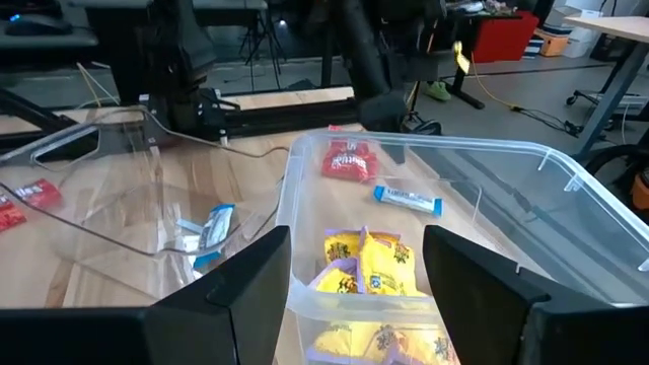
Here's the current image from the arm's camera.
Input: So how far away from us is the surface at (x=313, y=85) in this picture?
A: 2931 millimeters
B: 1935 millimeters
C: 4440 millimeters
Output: A
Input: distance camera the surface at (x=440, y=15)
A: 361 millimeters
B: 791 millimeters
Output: A
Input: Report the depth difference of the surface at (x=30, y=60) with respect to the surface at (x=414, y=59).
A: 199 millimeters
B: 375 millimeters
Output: B
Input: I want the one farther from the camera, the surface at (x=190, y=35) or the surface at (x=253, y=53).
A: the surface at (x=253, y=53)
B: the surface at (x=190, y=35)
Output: A
